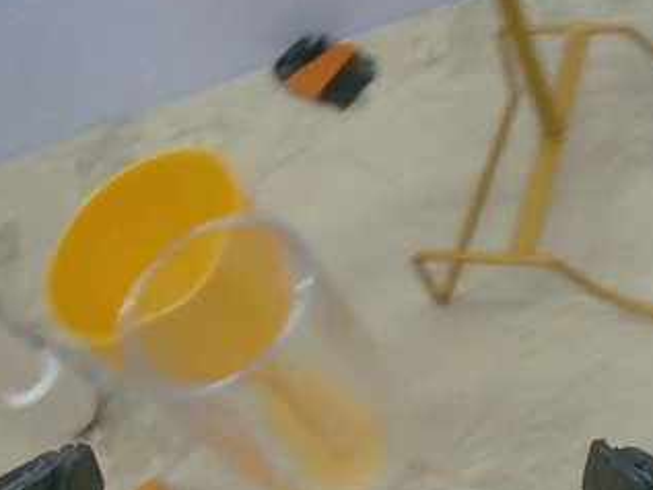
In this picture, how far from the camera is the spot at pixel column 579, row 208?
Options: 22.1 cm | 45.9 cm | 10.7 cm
45.9 cm
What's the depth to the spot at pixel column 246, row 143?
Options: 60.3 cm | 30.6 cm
60.3 cm
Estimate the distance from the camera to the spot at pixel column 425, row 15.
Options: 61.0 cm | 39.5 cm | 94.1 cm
61.0 cm
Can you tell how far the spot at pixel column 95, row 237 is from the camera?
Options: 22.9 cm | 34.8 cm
34.8 cm
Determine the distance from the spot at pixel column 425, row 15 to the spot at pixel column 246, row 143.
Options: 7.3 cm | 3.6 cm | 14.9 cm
14.9 cm
